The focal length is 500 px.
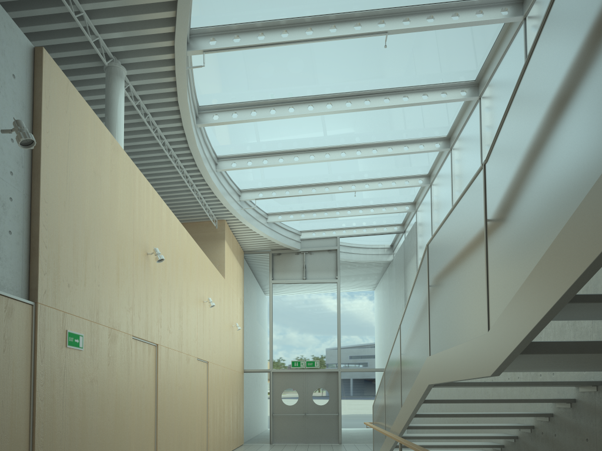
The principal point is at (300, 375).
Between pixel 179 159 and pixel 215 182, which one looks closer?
pixel 179 159

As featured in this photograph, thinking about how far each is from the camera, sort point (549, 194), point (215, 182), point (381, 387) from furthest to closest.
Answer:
point (215, 182), point (381, 387), point (549, 194)

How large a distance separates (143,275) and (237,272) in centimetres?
753

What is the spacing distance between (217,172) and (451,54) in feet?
15.2

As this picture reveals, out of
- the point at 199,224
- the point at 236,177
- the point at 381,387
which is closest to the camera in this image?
the point at 381,387

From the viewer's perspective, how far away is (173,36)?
563cm

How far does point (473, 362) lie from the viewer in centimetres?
309

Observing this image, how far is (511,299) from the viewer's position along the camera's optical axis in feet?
8.29

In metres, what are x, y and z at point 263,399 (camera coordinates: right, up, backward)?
(-1.09, -0.72, -14.53)

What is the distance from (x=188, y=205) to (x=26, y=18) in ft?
18.1

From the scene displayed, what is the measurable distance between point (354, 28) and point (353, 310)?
8.62 metres

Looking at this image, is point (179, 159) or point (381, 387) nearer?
point (381, 387)

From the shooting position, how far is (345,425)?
14407 millimetres

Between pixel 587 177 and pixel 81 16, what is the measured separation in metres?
5.66

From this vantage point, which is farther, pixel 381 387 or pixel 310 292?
pixel 310 292

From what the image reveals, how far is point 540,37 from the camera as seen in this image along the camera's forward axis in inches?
85.5

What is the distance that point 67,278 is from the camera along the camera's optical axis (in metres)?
4.35

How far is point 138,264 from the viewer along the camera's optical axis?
19.9 ft

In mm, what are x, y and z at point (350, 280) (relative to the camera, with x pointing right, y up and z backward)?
(1453, 2748, -14611)

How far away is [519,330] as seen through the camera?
2373 millimetres

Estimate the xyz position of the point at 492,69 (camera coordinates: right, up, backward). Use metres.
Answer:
(2.76, 4.41, -7.19)

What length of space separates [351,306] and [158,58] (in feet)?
30.8

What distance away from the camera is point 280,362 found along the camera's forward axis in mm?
14561
